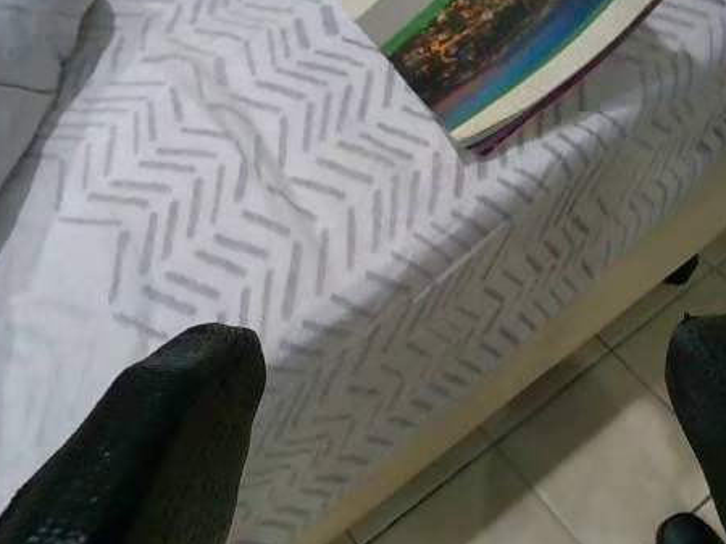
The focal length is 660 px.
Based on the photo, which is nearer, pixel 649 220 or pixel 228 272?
pixel 228 272

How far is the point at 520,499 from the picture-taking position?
702 millimetres

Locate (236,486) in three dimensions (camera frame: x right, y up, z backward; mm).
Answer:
(-19, -32, -99)

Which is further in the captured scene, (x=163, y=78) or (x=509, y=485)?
(x=509, y=485)

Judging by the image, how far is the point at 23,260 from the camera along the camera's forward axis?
0.351 m

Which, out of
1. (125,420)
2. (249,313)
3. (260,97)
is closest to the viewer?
(125,420)

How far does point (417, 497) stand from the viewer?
72.0cm

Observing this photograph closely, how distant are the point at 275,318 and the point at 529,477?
0.491 meters

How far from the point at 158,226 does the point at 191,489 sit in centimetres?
29.7

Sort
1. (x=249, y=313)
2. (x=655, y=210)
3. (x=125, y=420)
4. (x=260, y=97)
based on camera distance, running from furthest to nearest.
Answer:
(x=655, y=210) → (x=260, y=97) → (x=249, y=313) → (x=125, y=420)

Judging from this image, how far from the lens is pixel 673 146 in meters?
0.425

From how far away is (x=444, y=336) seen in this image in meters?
0.407

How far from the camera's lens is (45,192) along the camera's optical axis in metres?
0.373

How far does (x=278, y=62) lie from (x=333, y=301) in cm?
15.9

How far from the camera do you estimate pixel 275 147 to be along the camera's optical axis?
36.9 cm

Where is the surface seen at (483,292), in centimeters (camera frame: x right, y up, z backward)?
(7.5, -1.3, -40.0)

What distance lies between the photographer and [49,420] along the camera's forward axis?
312mm

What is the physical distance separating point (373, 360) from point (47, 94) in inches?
9.73

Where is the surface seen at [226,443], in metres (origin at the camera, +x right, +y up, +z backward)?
(-0.018, -0.023, -0.088)

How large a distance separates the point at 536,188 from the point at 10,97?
0.969ft

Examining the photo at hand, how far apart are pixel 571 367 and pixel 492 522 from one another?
0.206m

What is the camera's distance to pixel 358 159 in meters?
0.360

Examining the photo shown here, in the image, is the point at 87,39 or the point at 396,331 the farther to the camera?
the point at 87,39
